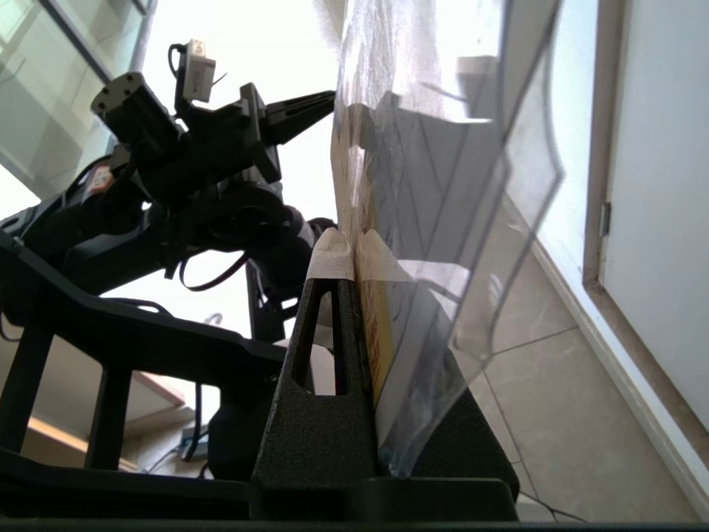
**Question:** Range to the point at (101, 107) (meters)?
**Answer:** Roughly 0.357 meters from the viewpoint.

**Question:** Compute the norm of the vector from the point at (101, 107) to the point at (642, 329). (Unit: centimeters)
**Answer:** The distance is about 115.5 centimeters.

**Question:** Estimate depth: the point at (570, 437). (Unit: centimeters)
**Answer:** 127.5 centimeters.

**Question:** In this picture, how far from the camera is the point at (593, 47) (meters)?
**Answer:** Its depth is about 0.810 meters.

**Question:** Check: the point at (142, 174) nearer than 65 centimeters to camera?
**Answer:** Yes

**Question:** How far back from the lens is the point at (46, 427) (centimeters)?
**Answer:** 106.8 centimeters, roughly.

